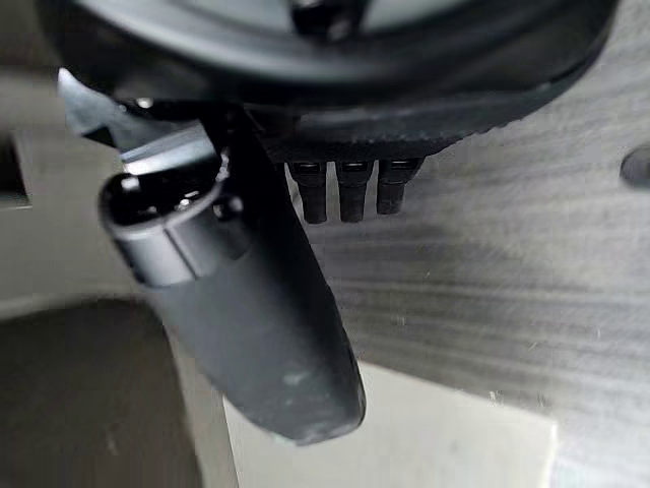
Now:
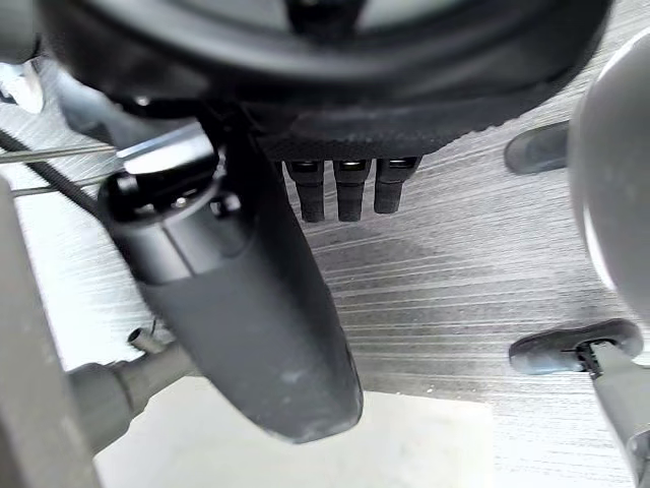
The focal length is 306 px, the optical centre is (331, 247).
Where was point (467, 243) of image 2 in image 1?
[559, 256]
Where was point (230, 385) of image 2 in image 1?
on the gripper
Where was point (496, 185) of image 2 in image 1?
[602, 197]
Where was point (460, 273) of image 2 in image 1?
[545, 286]
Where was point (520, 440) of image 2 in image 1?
[584, 463]
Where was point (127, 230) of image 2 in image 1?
on the gripper
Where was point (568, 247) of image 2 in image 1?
out of view
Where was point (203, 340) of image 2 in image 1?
on the gripper
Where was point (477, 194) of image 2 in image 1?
[579, 205]
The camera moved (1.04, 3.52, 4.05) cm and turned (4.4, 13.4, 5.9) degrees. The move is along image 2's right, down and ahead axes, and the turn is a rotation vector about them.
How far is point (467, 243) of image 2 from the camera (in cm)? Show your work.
Same point in image 1: (559, 256)
Lens distortion: small
Corrected for the turn = (559, 256) rotated by (-4.4, -13.4, -5.9) degrees = (464, 260)
Shift in y = 260 - 243 = 17 px
Pixels from centre = 260 - 247 = 13 px
Depth = (focal length * move down - pixels from centre * move ahead) / shift = (306 * 3.52 - 13 * 4.05) / 17 = (1077.12 - 52.65) / 17 = 1024.47 / 17 = 60.3 cm
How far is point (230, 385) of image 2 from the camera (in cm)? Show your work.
Same point in image 1: it moves with the camera, so can't triangulate
Depth by eye ~ 7.6 cm
